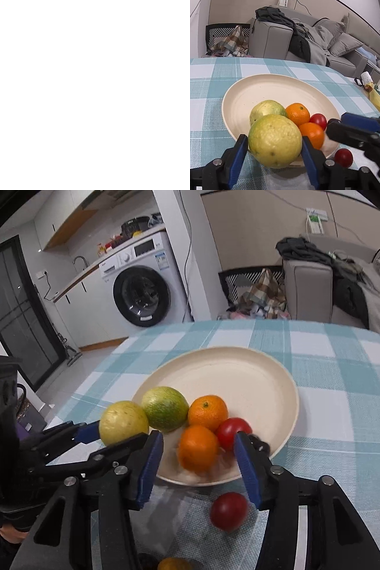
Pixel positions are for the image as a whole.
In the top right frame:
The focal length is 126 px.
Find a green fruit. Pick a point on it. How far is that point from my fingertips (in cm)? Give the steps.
Where the fingertips would meet: at (273, 138), depth ≈ 13.1 cm
Green fruit: at (267, 108), depth ≈ 14.4 cm
Forward = object depth - fingertip depth = 14.4 - 13.1 = 1.3 cm
Right of the fingertips ≈ -0.7 cm
Down from the fingertips ≈ -3.1 cm
Total distance = sqrt(forward^2 + right^2 + down^2) = sqrt(1.3^2 + (-0.7)^2 + (-3.1)^2) = 3.4 cm
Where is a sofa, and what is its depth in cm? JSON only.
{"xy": [273, 39], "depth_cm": 78.0}
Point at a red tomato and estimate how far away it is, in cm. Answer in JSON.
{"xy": [318, 120], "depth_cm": 17.9}
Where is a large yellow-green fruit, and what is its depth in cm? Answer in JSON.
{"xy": [275, 155], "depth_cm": 9.0}
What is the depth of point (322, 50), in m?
0.971
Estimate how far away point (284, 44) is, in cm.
83.6
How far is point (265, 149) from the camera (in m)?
0.091
